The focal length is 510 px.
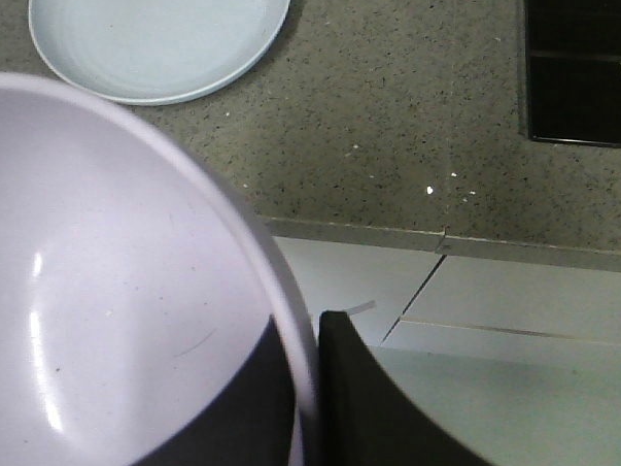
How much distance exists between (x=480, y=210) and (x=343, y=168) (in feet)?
0.35

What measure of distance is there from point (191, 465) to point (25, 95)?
9.3 cm

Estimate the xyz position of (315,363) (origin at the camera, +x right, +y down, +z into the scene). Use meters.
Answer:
(0.001, 0.025, 0.097)

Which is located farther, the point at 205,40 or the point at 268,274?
the point at 205,40

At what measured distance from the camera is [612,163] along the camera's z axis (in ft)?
1.26

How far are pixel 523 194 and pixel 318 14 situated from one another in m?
0.24

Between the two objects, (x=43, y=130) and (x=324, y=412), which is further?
(x=43, y=130)

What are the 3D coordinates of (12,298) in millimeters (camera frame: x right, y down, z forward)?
(-90, 20, 155)

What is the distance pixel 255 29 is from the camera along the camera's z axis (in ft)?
1.44

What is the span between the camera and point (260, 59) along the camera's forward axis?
0.44 m

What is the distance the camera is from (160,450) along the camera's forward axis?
66mm

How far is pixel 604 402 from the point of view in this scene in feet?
3.54

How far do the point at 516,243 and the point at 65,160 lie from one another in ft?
1.05

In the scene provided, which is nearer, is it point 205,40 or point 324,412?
point 324,412

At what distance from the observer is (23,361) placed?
0.513 ft

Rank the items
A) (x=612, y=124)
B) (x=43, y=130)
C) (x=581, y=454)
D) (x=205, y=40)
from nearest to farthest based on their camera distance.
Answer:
(x=43, y=130) < (x=612, y=124) < (x=205, y=40) < (x=581, y=454)

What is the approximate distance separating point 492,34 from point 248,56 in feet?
0.68

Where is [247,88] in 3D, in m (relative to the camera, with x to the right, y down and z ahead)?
(-0.054, -0.123, 0.431)

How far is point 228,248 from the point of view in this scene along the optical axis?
0.14m

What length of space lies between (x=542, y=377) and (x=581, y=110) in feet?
2.83

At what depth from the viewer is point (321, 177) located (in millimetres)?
399

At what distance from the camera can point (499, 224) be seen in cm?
37.5

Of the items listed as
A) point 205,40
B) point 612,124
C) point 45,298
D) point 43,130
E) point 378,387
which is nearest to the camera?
point 378,387
